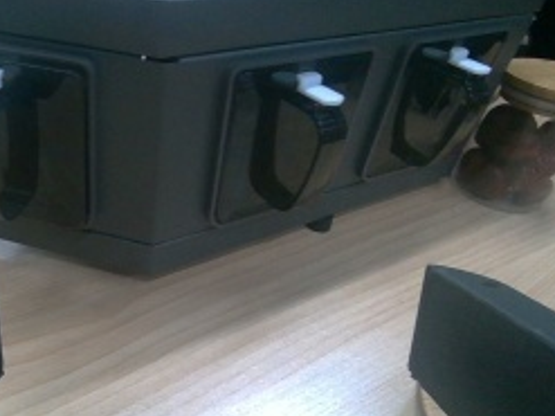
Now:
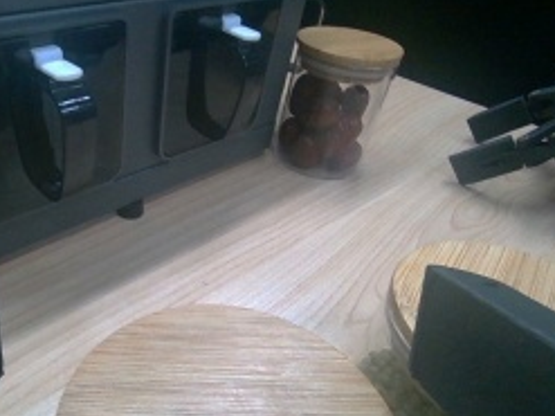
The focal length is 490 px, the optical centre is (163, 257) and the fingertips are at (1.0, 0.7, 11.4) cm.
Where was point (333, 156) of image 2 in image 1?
[521, 190]
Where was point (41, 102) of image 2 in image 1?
[279, 121]
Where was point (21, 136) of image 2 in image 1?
[255, 149]
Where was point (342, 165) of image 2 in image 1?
[529, 200]
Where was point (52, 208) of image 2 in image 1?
[272, 215]
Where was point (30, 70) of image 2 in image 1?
[288, 93]
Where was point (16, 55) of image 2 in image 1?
[276, 78]
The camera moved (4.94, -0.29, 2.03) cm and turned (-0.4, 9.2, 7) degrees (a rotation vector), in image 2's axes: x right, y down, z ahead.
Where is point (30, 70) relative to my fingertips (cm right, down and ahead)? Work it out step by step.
Match in image 1: (288, 93)
Lens distortion: small
Without the rotation = (288, 93) rotated by (0.4, -9.2, -7) degrees = (187, 84)
Parallax in x = 187 − 30 = 157 px
Pixels from centre = 187 − 163 = 24 px
Depth = (focal length × move right − pixels from centre × move ahead) ÷ parallax = (490 × 4.94 − 24 × 2.03) ÷ 157 = (2420.6 − 48.72) ÷ 157 = 2371.88 ÷ 157 = 15.1 cm
Right of the camera = (x − centre x) × depth ÷ focal length = (30 − 163) × 15.1 ÷ 490 = -4.1 cm
Down from the camera = (y − centre y) × depth ÷ focal length = (70 − 257) × 15.1 ÷ 490 = -5.8 cm
Offset = (right, down, depth) − fingertips = (-4.1, -5.8, 15.1) − (1.0, 0.7, 11.4) = (-5.1, -6.5, 3.7) cm
If I closed now, would that point be between the fingertips? no
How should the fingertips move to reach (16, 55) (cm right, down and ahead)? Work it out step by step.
Match in image 1: (276, 78)
Lens distortion: small
Without the rotation = (276, 78) rotated by (0.4, -9.2, -7) degrees = (174, 70)
Parallax in x = 174 − 16 = 158 px
Pixels from centre = 174 − 163 = 11 px
Depth = (focal length × move right − pixels from centre × move ahead) ÷ parallax = (490 × 4.94 − 11 × 2.03) ÷ 158 = (2420.6 − 22.33) ÷ 158 = 2398.27 ÷ 158 = 15.2 cm
Right of the camera = (x − centre x) × depth ÷ focal length = (16 − 163) × 15.2 ÷ 490 = -4.6 cm
Down from the camera = (y − centre y) × depth ÷ focal length = (55 − 257) × 15.2 ÷ 490 = -6.3 cm
Offset = (right, down, depth) − fingertips = (-4.6, -6.3, 15.2) − (1.0, 0.7, 11.4) = (-5.6, -7.0, 3.8) cm
If I closed now, would that point be between the fingertips? no
